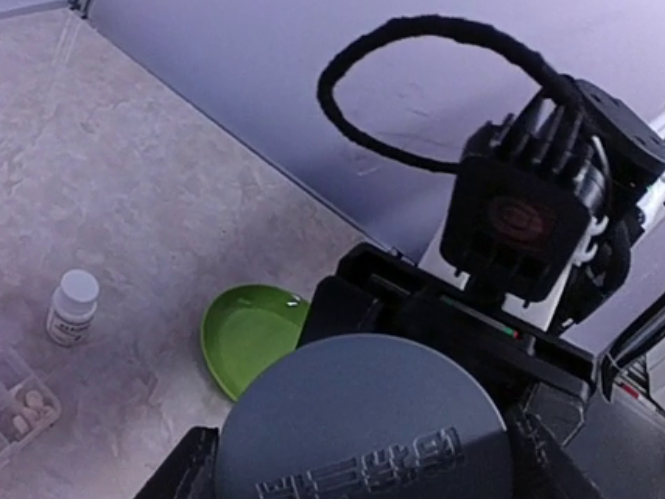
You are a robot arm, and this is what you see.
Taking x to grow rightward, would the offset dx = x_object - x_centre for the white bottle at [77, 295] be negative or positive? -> negative
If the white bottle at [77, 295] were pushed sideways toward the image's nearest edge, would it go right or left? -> left
